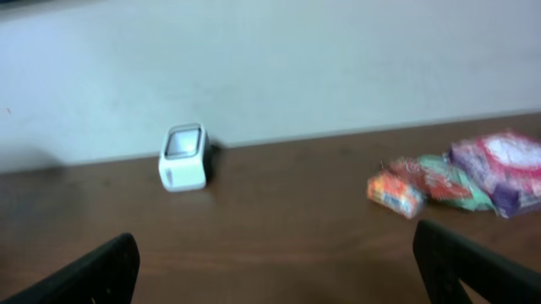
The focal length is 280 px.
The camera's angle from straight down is 61 deg.
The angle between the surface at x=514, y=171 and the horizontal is 10 deg.
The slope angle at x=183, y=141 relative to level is 21 deg.
